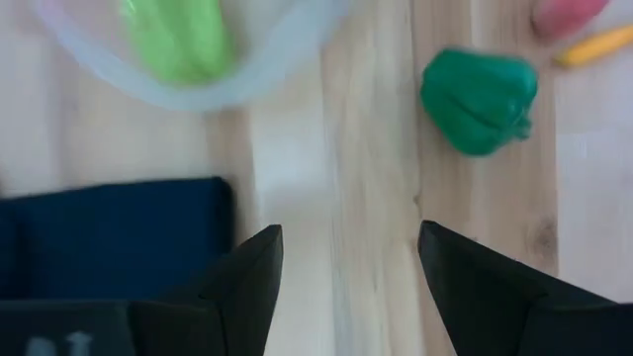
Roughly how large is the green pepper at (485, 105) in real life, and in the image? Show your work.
Physical size ≈ 4.8 cm
Opposite edges: (421, 96), (529, 112)
Size in pixels = √((529 - 421)² + (112 - 96)²) = 109 px
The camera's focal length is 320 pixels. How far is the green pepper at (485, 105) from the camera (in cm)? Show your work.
Depth = focal length × physical size / size in pixels = 320 × 4.8 / 109 = 14.1 cm
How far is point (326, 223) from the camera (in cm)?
19.0
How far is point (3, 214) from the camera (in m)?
0.191
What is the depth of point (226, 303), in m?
0.061
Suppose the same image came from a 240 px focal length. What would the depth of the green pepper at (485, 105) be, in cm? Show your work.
Depth = focal length × physical size / size in pixels = 240 × 4.8 / 109 = 10.6 cm
